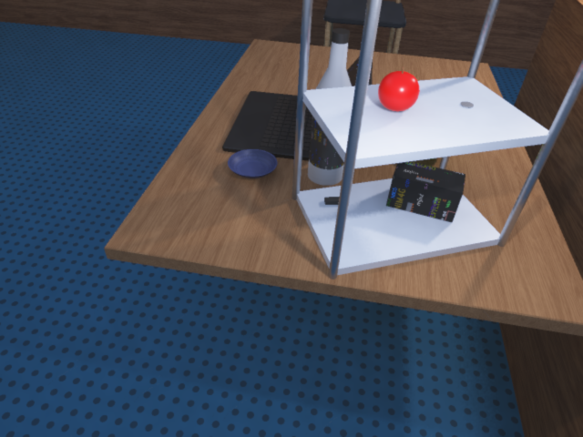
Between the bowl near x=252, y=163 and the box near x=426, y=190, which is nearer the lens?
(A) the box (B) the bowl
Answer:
A
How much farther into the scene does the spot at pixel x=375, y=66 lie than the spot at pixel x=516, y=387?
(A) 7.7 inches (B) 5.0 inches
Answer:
A
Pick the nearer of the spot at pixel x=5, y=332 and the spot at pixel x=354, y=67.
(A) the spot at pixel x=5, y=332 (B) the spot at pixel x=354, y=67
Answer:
B
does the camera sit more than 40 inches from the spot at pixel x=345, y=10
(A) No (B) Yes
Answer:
B
